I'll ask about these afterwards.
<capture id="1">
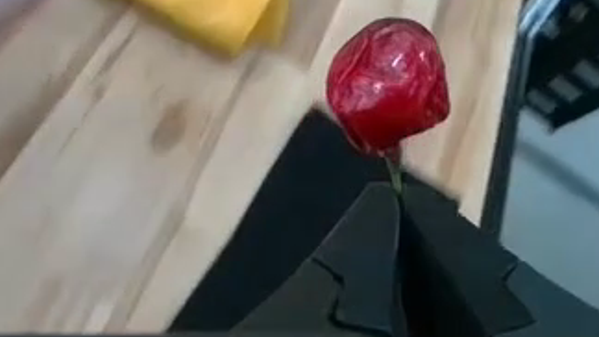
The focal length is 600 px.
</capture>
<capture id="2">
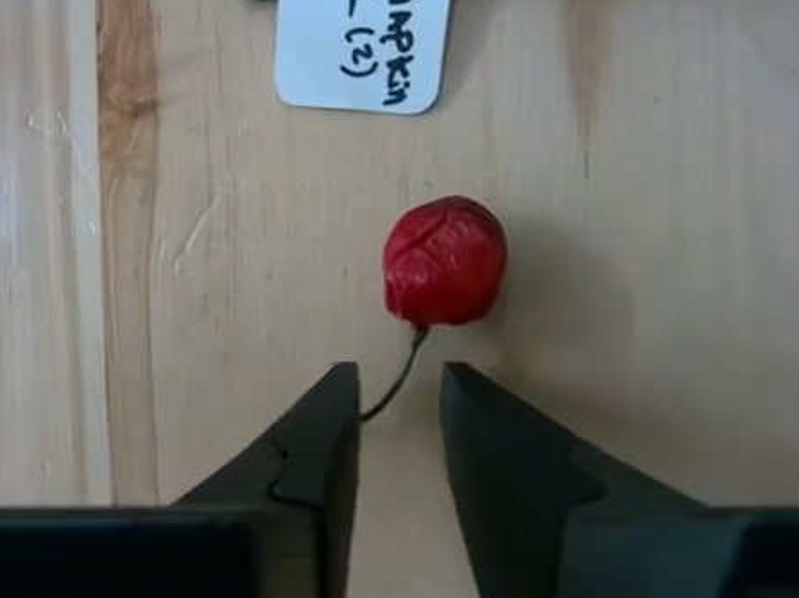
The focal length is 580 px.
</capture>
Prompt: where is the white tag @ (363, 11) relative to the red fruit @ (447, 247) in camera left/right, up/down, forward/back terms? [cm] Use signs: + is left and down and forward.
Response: 1.4, -5.0, 1.9

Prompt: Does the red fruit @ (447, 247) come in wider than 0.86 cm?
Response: yes

